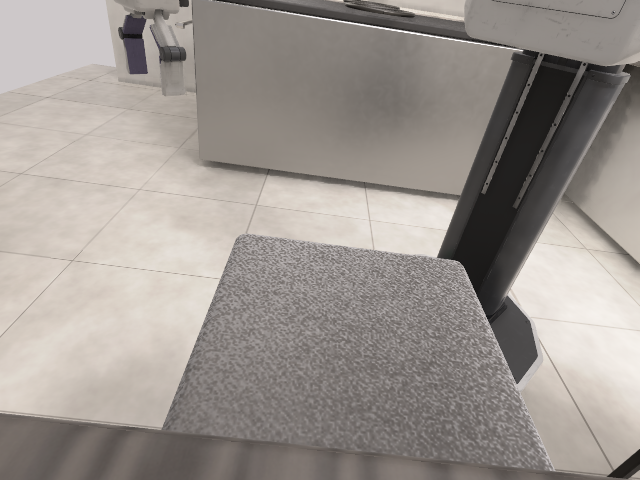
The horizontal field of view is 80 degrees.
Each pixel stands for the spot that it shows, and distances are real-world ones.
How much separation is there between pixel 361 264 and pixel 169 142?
2.27 m

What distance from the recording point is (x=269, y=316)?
0.49m

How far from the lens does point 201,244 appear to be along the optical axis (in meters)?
1.64

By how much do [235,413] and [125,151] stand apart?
2319 mm

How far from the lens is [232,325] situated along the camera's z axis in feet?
1.54

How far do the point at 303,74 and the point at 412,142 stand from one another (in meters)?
0.70

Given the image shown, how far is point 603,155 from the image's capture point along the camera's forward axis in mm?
2225

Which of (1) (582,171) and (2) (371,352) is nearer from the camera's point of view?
(2) (371,352)

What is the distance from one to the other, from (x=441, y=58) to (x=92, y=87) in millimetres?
2908

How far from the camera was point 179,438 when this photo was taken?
9.33 inches

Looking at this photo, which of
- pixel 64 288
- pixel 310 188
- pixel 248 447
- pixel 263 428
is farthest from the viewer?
pixel 310 188

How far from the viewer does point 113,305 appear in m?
1.30

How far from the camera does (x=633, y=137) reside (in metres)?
2.03

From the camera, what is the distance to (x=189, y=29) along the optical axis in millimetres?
3215

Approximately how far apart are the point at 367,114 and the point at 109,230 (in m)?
1.39

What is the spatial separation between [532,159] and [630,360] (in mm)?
1066

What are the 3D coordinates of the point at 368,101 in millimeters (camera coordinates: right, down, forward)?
(256, -731, 1999)

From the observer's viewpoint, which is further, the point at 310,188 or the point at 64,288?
the point at 310,188

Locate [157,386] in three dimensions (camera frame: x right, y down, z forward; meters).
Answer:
(-0.462, 0.416, 1.076)

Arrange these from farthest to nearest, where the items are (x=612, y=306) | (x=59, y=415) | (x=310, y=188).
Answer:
1. (x=310, y=188)
2. (x=612, y=306)
3. (x=59, y=415)

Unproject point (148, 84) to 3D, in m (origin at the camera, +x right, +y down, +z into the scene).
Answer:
(-1.576, -1.429, 3.480)

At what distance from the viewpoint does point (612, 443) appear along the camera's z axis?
1118 mm

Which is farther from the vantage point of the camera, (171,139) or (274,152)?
(171,139)
